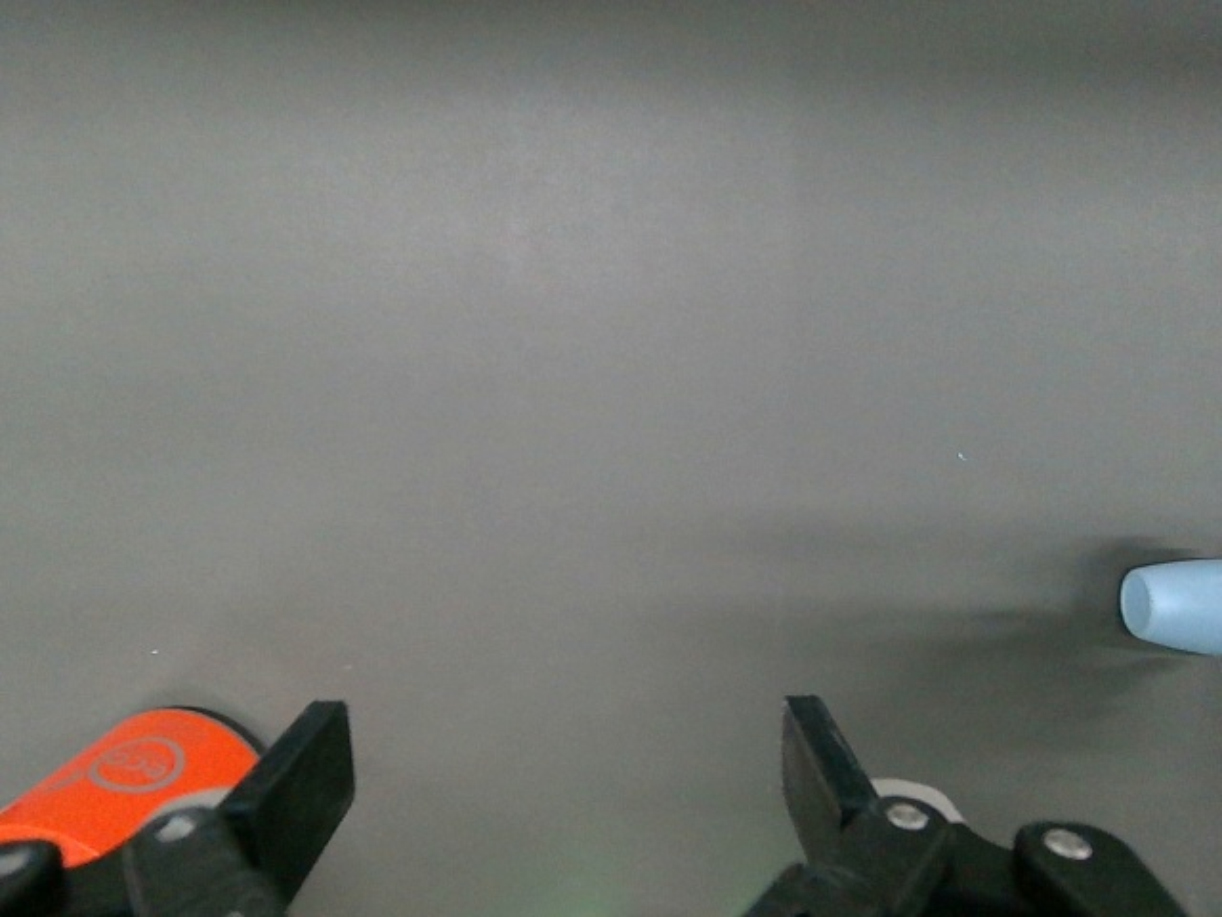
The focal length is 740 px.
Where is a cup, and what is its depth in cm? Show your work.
Pixel: (1175, 602)
Endpoints: (1170, 562), (1170, 648)
Size in the image = 648 - 562 = 86 px
Real size ≈ 6.3 cm
Distance from the camera = focal length × real size / size in the image = 740 × 6.3 / 86 = 54.2 cm
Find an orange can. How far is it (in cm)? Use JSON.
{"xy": [134, 765], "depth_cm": 58.8}
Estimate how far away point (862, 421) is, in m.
0.580
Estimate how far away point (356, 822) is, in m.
0.689
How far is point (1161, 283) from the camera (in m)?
0.542
